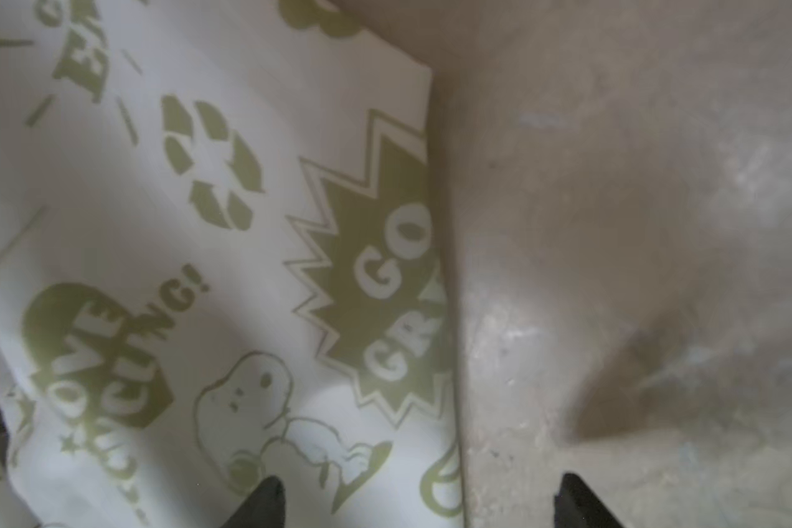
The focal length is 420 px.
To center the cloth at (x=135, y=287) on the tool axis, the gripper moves 6.2cm to the left and 4.2cm up.
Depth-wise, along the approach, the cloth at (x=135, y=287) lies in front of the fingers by 1.6cm.
